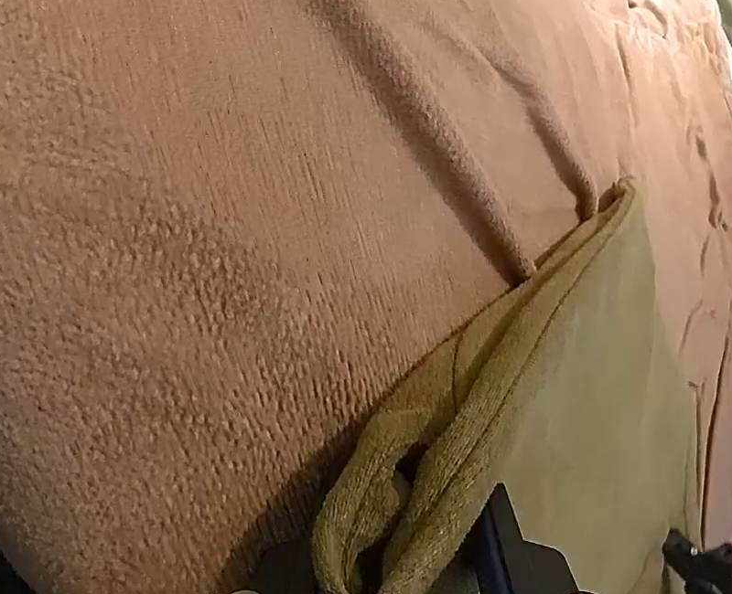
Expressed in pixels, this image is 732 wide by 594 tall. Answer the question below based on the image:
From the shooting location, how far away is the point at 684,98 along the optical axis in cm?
54.9

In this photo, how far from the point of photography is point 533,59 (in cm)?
24.6

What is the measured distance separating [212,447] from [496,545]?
53mm

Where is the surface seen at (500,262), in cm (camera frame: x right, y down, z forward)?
(4.1, -1.1, 17.2)

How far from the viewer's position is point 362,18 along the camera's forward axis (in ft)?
0.435

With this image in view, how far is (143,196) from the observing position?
86 millimetres

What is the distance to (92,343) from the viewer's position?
78mm

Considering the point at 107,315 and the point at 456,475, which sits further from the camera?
the point at 456,475

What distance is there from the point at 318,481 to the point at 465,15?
179mm

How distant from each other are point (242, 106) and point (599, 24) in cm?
40.9

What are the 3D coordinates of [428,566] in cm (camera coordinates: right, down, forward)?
(1.1, 4.7, 9.0)

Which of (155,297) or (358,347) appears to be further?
(358,347)

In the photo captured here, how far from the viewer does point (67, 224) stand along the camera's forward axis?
2.98 inches

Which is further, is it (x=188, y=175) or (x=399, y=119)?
(x=399, y=119)

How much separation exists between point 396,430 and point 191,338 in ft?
0.155

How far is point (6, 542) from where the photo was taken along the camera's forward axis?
0.066m

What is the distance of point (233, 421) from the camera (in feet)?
0.311
